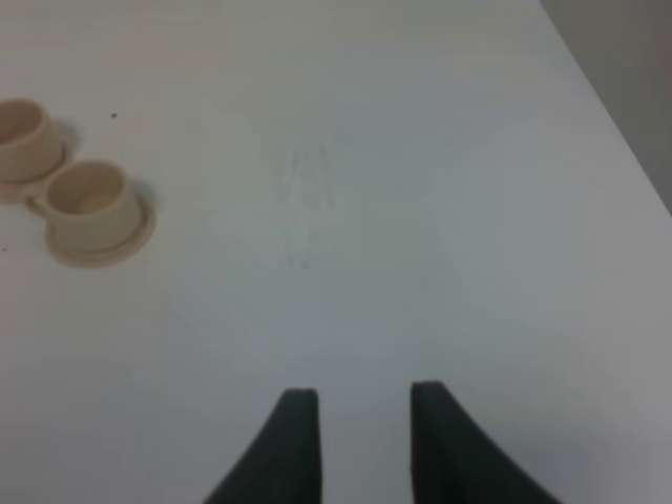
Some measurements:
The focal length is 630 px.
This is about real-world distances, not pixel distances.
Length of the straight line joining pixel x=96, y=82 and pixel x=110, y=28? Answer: roughly 80 mm
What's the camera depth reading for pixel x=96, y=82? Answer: roughly 533 mm
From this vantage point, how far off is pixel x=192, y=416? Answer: roughly 348 mm
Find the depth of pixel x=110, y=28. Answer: roughly 583 mm
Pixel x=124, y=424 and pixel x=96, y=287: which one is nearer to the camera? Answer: pixel x=124, y=424
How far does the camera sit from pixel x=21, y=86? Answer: roughly 528 mm
